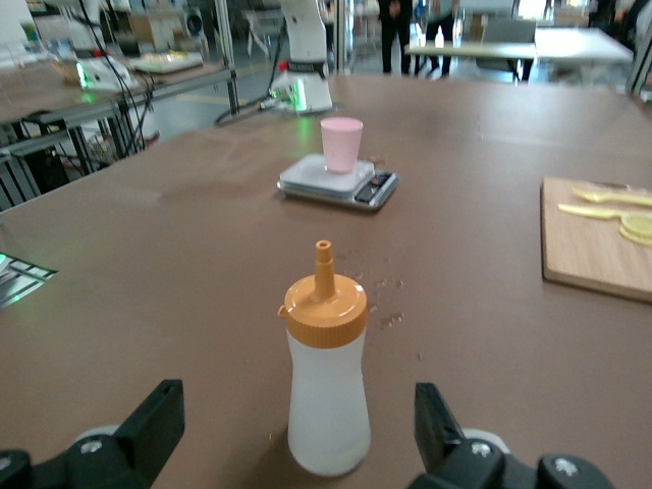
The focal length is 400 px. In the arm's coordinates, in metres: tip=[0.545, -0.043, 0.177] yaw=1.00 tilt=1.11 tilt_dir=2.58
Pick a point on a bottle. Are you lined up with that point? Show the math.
Bottle: at (327, 397)
Going straight down, the gripper lands: below the picture
Error right in the picture ≈ 0.008 m
Error up in the picture ≈ 0.068 m
Picture right, in the arm's axes = (cos(yaw), sin(yaw)) = (cos(1.00), sin(1.00)) = (0.540, 0.841)
Picture up, in the arm's axes = (-sin(yaw), cos(yaw)) = (-0.841, 0.540)
Move = error right × picture right + error up × picture up = 0.008 × (0.540, 0.841) + 0.068 × (-0.841, 0.540) = (-0.053, 0.043) m
Target = tip + move = (0.545, -0.043) + (-0.053, 0.043) = (0.492, 0.000) m
Distance to move = √((-0.053)² + 0.043²) = 0.068 m
Lined up (within 0.02 m)? 0.068 ≥ 0.02, so no
